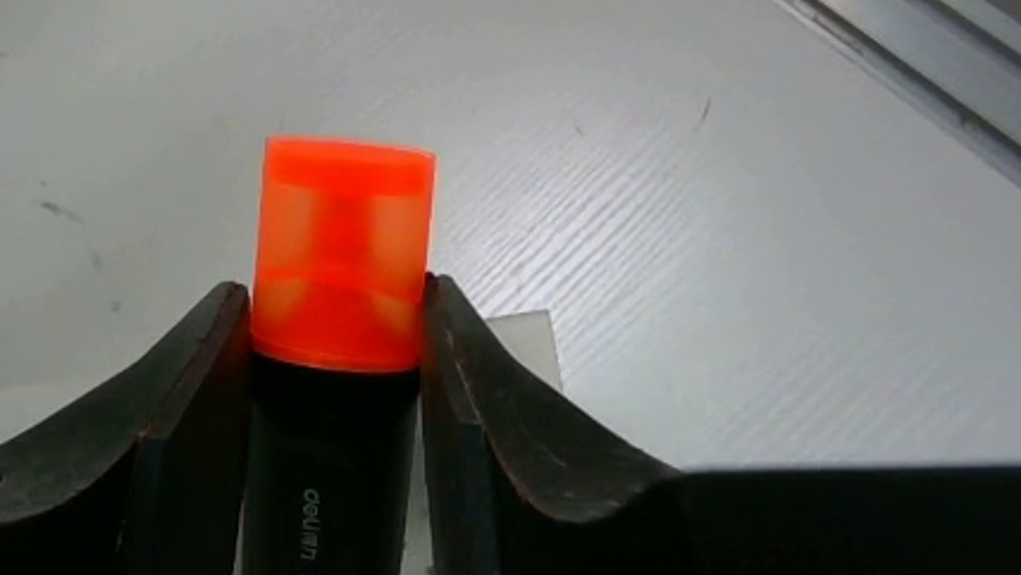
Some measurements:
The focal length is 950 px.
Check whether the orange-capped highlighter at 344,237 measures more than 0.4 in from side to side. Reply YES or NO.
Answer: YES
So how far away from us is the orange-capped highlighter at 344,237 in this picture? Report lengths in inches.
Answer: 5.2 in
